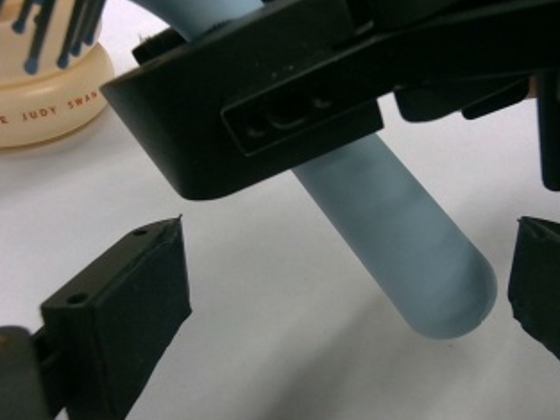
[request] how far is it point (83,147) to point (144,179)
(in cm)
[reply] 4.1
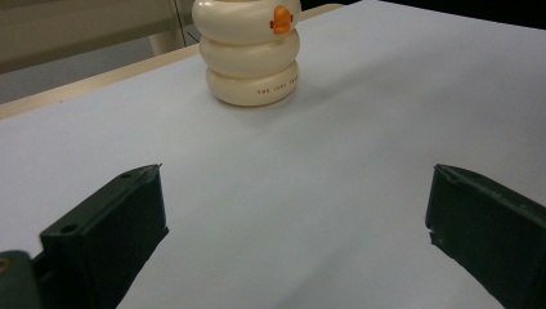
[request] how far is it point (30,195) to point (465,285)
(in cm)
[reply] 30.5
